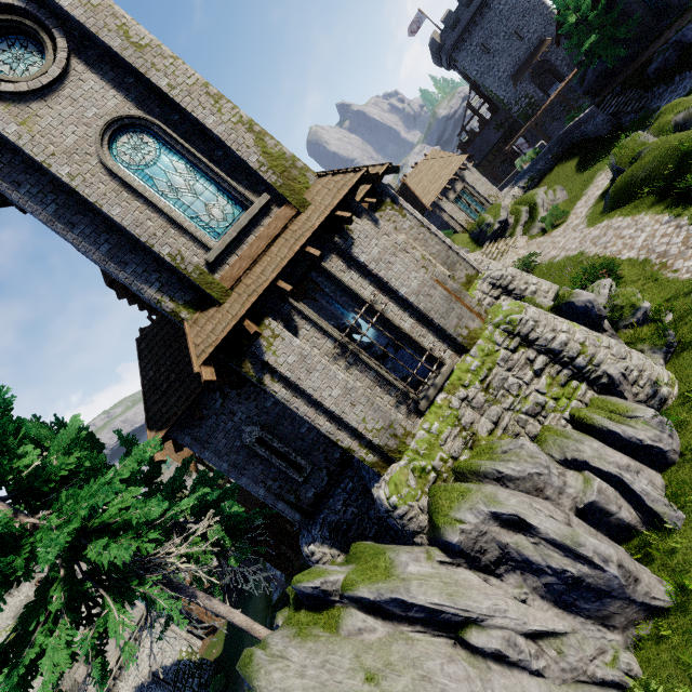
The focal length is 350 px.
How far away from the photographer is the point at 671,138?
15.4 m

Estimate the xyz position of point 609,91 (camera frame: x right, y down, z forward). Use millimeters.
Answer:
(21996, -21273, 28906)

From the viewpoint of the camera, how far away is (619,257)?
48.3 feet

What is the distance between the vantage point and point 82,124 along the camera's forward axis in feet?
28.9

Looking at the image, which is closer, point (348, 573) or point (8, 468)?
point (8, 468)

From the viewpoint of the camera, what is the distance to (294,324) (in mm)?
9453

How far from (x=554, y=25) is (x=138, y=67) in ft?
185

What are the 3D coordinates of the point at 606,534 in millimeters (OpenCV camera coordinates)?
(6353, 4610, 8453)

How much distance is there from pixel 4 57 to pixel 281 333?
9.97 meters

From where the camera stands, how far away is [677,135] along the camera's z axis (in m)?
15.3

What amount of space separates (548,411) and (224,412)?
10.0 m

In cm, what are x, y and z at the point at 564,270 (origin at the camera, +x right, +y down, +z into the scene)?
(1112, -382, 1758)

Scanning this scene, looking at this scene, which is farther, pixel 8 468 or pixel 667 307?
pixel 667 307

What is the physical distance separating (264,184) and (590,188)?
79.4 ft

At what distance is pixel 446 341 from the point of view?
10.4 m

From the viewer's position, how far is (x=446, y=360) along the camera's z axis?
10305 millimetres

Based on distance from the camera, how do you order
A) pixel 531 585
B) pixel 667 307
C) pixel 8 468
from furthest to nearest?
pixel 667 307, pixel 531 585, pixel 8 468

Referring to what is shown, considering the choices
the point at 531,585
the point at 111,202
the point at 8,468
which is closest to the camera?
the point at 8,468

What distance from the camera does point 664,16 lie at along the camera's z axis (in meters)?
27.9

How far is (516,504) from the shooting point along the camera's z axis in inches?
303

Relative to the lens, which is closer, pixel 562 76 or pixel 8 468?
pixel 8 468

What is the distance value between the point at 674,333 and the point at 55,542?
16291mm

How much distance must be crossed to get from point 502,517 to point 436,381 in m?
3.74
